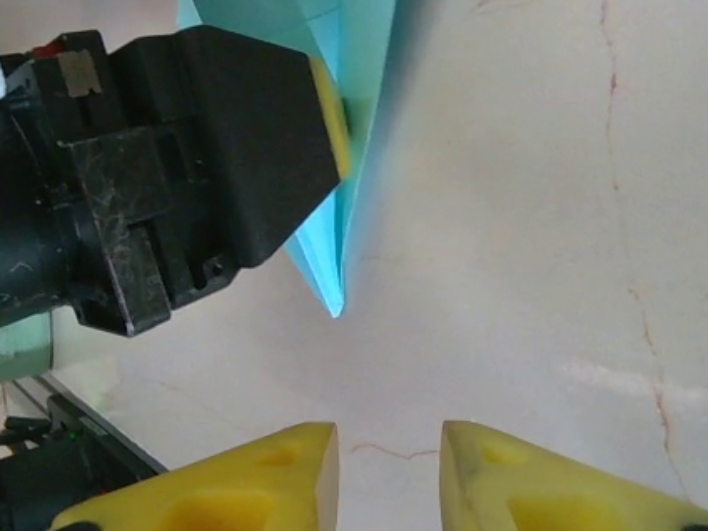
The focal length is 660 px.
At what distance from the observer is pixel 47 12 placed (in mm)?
434

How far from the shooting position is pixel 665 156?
0.443 ft

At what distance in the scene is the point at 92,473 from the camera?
46.1cm

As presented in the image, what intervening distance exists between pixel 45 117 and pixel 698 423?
0.497ft

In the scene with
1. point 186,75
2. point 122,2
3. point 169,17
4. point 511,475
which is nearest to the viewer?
point 511,475

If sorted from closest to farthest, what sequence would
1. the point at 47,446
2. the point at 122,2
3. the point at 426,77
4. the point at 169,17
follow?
the point at 426,77 < the point at 169,17 < the point at 122,2 < the point at 47,446

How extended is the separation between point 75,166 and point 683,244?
0.13 metres

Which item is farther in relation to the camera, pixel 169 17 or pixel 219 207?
pixel 169 17

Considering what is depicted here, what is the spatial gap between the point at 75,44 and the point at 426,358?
0.13 metres

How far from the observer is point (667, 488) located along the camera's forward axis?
0.492 ft

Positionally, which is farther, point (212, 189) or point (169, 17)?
point (169, 17)

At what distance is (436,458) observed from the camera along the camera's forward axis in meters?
0.21

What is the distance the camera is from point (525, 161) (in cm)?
16.3

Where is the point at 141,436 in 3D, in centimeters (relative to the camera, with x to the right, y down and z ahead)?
(-13.3, 10.6, 42.3)

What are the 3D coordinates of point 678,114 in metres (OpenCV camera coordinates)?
(0.067, -0.031, 0.131)

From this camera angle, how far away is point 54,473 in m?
0.45

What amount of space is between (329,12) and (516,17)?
0.07m

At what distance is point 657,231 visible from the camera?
14.0 cm

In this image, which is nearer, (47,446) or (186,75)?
(186,75)

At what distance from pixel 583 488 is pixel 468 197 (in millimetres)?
116

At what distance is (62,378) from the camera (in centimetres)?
54.8

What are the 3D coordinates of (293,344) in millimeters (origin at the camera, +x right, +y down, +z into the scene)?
(-24, 31, 264)
